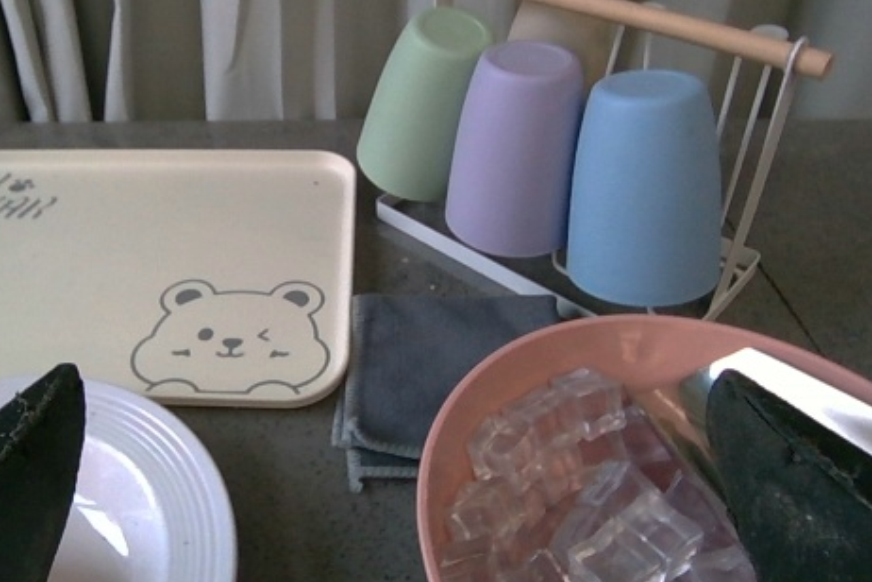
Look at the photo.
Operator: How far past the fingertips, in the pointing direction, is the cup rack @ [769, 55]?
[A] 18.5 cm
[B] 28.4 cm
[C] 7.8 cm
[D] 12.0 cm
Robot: [B] 28.4 cm
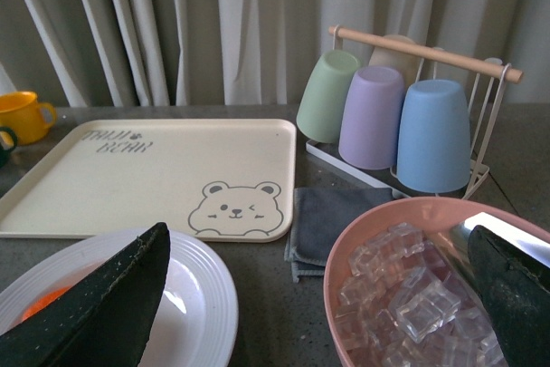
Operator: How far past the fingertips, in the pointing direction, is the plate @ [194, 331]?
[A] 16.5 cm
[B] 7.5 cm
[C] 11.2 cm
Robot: [C] 11.2 cm
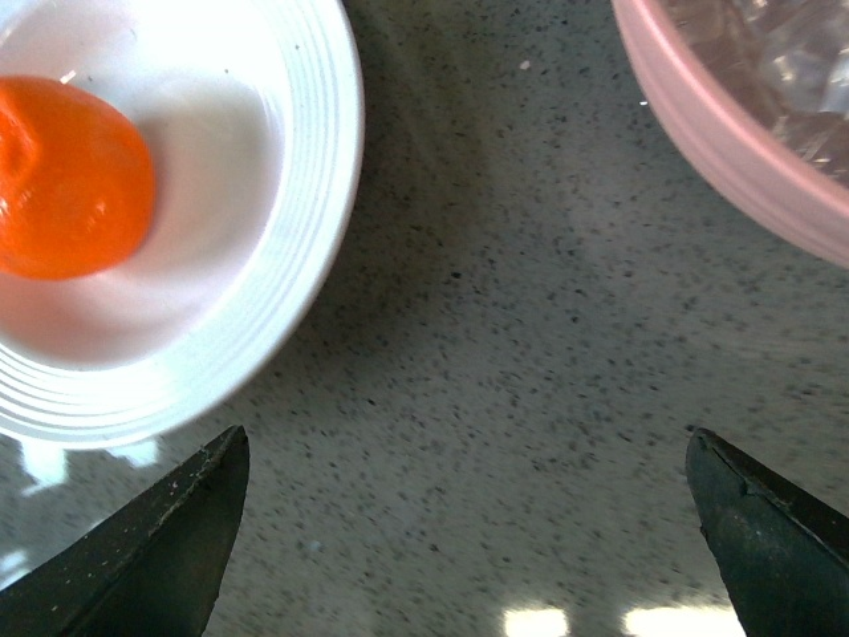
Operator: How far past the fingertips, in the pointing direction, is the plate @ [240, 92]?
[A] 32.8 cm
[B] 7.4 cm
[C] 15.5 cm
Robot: [C] 15.5 cm
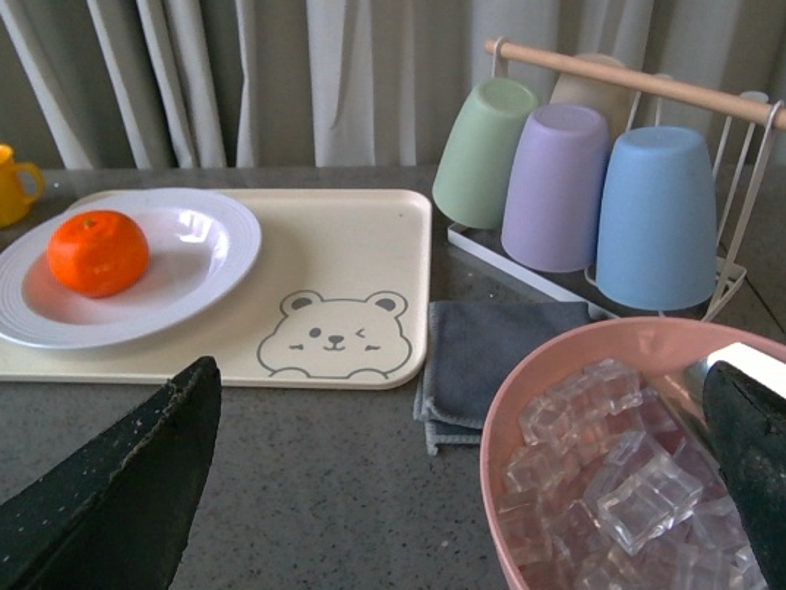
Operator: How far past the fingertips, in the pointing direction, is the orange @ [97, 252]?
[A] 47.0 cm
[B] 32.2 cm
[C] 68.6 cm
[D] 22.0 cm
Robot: [B] 32.2 cm
